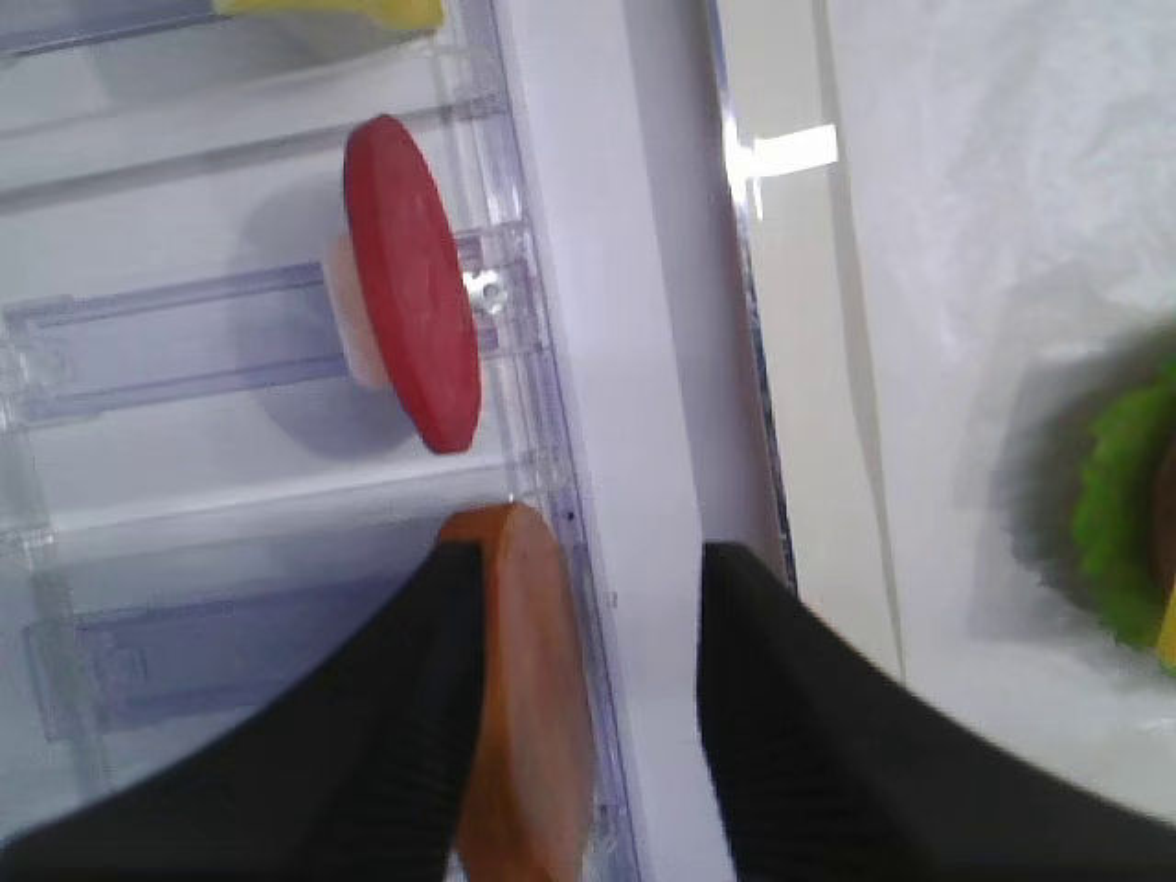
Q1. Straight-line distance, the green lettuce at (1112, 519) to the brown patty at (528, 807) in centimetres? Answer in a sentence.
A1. The green lettuce at (1112, 519) and the brown patty at (528, 807) are 17.0 cm apart.

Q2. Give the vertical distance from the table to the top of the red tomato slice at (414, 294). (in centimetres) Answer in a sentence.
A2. Measured up from the table, the highest point of the red tomato slice at (414, 294) is at 8.0 cm.

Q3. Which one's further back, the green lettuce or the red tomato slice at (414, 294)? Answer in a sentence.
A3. Measured from the camera, the farther of the green lettuce and the red tomato slice at (414, 294) is the green lettuce.

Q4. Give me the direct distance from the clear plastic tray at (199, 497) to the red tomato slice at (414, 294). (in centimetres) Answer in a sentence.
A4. The segment joining the clear plastic tray at (199, 497) and the red tomato slice at (414, 294) has a length of 12.8 cm.

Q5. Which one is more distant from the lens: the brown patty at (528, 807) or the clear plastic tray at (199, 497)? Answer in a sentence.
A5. Of the brown patty at (528, 807) and the clear plastic tray at (199, 497), the camera is farther from the clear plastic tray.

